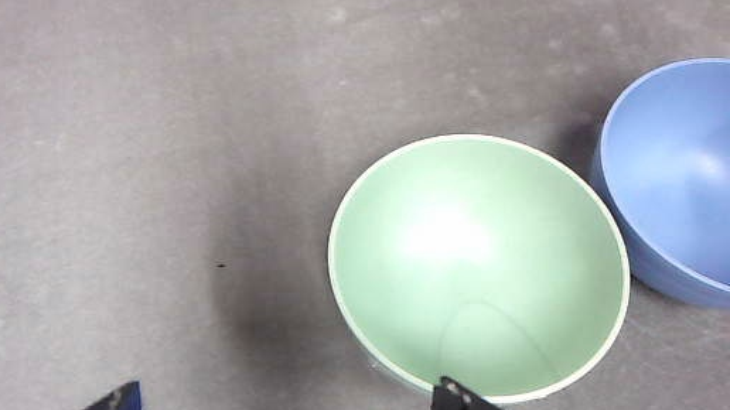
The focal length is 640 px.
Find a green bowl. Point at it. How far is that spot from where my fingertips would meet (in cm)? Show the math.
Where the fingertips would meet: at (287, 400), depth: about 13.3 cm
Green bowl: at (480, 263), depth: about 39.9 cm
Forward = object depth - fingertip depth = 39.9 - 13.3 = 26.6 cm
Right of the fingertips: about 11.9 cm
Down from the fingertips: about -3.1 cm
Distance = sqrt(forward^2 + right^2 + down^2) = sqrt(26.6^2 + 11.9^2 + (-3.1)^2) = 29.3 cm
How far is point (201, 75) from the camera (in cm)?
48.5
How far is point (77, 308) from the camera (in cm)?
41.3
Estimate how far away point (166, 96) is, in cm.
47.9
